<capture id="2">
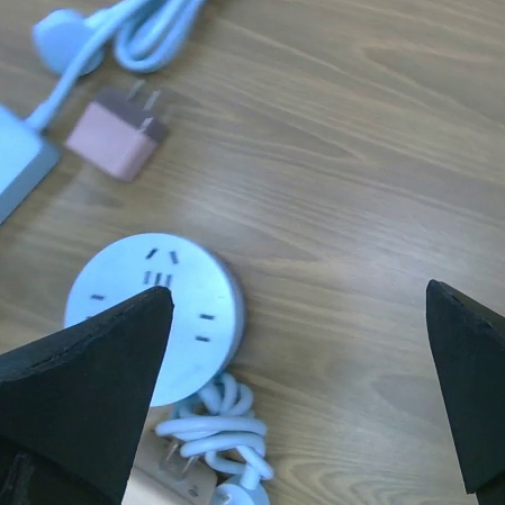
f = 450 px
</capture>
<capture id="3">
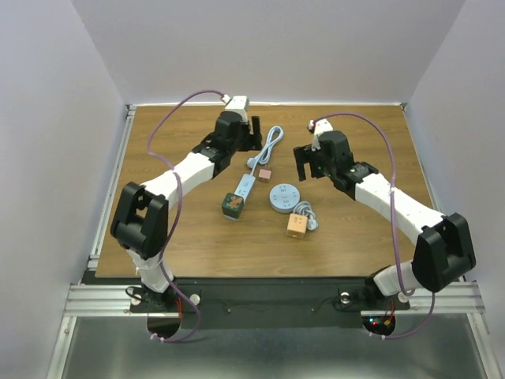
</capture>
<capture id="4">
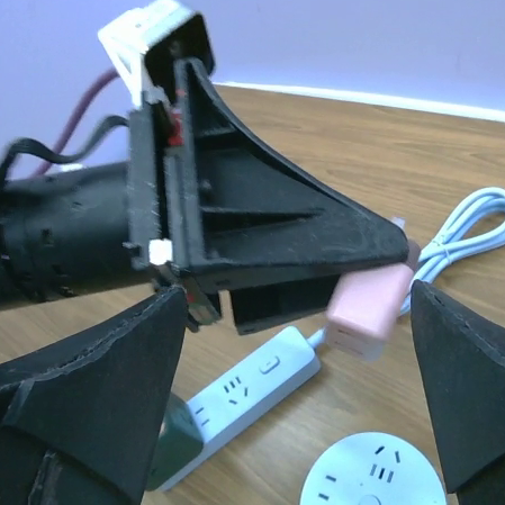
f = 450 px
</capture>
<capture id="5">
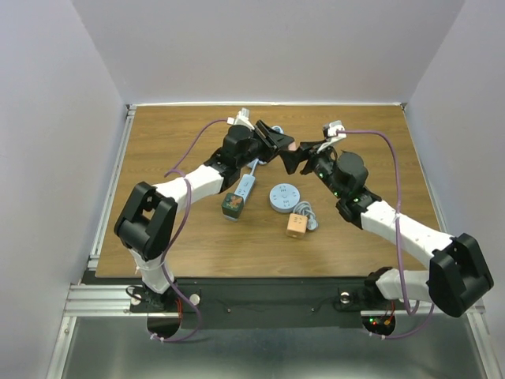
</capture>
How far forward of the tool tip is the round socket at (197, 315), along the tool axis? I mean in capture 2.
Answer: Roughly 49 millimetres ahead of the tips.
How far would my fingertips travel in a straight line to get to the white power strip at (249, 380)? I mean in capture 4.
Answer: roughly 259 millimetres
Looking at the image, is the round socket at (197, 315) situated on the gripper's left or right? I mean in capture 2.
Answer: Hmm, left.
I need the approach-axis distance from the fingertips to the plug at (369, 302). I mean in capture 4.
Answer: 7 millimetres from the fingertips.
